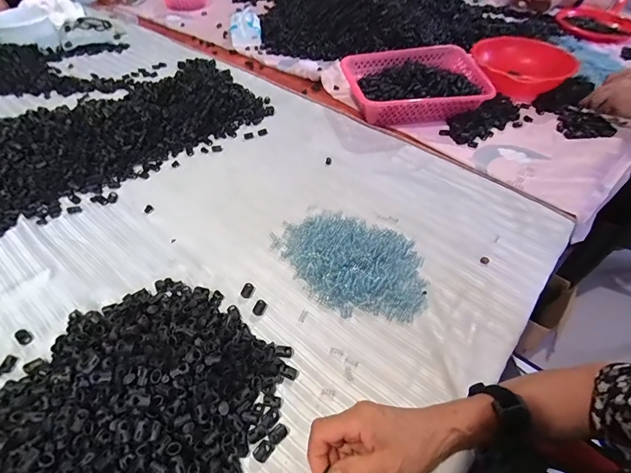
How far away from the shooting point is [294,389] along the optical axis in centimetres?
41.1

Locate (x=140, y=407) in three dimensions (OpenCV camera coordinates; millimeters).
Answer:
(-178, 174, 361)

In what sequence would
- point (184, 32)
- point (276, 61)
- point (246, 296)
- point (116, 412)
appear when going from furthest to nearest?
point (184, 32) > point (276, 61) > point (246, 296) > point (116, 412)

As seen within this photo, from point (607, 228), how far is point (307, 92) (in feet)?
2.589

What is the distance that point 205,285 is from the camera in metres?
0.500

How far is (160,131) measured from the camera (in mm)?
697

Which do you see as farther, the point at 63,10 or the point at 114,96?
the point at 63,10

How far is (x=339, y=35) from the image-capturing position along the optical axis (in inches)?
38.32

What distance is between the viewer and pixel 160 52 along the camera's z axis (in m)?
0.987

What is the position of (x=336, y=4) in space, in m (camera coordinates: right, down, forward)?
(0.059, -0.653, 0.997)

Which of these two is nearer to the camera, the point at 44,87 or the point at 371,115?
the point at 371,115

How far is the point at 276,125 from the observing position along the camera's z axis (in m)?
0.767

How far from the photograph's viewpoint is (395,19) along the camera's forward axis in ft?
3.048

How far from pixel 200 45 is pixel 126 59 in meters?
0.203

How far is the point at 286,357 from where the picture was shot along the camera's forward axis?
435mm

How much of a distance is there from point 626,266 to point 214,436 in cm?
152.2

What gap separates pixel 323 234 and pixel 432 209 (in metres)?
0.207

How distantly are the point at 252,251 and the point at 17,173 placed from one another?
426mm

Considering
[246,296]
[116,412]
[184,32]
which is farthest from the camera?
[184,32]

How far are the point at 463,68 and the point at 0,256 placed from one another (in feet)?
3.225

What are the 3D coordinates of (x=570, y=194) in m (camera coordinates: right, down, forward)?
(0.487, -0.079, 0.672)

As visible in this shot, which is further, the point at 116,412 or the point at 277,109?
the point at 277,109

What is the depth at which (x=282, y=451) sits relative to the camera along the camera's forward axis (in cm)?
36.9
